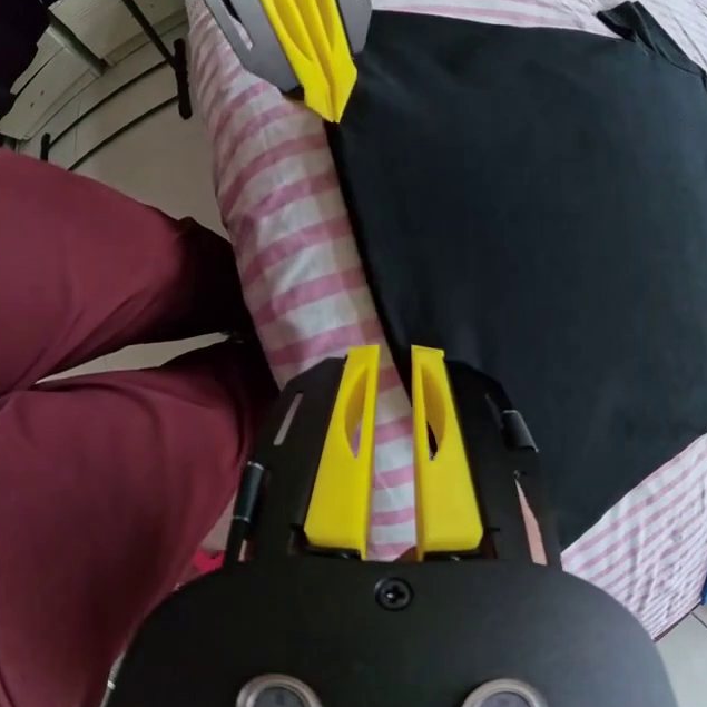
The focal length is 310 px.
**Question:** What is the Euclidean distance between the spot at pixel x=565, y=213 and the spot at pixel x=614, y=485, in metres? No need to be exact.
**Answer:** I'd say 0.27 m.

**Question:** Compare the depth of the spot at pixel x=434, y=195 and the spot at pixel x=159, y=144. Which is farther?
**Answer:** It's the spot at pixel x=159, y=144.

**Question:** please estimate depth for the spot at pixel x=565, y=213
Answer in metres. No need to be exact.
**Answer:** Around 0.20 m.

